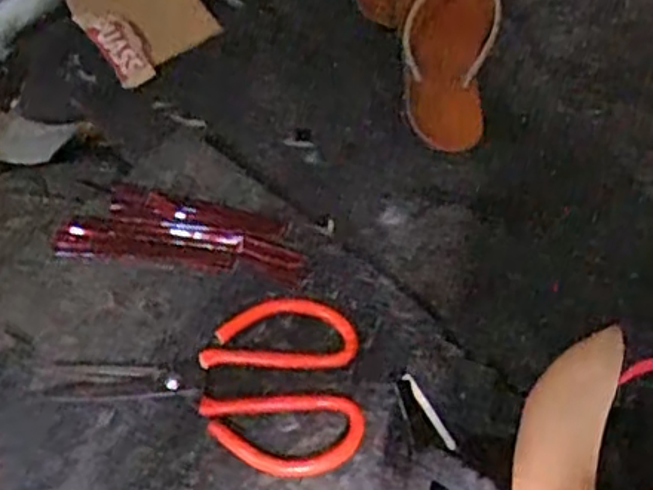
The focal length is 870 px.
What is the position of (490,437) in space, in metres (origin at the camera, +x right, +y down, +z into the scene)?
(0.112, 0.132, 0.615)

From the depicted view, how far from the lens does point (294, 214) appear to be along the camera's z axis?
0.703 metres

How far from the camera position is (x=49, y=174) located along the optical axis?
74.3 centimetres

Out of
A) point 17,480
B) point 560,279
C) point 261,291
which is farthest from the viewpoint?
point 560,279

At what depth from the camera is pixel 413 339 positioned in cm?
64.5

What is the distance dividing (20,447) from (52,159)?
28.0cm

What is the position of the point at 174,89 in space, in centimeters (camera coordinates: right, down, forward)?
(-14.0, -14.3, 79.3)

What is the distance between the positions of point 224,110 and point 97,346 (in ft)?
0.870

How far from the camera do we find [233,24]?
83.9 cm

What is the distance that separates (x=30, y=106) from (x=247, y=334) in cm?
35.0

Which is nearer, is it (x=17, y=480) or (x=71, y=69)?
(x=17, y=480)

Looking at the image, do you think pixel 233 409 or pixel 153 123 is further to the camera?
pixel 153 123

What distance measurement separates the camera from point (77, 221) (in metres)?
0.676

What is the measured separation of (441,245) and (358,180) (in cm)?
9.3

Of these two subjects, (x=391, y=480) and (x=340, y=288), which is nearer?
(x=391, y=480)

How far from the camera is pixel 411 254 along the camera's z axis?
2.329 feet

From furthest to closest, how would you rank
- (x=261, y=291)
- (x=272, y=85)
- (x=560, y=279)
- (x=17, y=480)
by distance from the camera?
(x=272, y=85)
(x=560, y=279)
(x=261, y=291)
(x=17, y=480)

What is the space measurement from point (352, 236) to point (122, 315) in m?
0.193

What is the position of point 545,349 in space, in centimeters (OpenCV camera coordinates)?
(16.4, 7.8, 67.3)

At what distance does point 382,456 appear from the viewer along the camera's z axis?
59.5 centimetres

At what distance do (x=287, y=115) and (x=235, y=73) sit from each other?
65 mm

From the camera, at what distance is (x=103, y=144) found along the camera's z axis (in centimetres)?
77.2

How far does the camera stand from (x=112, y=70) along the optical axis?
81.2 centimetres
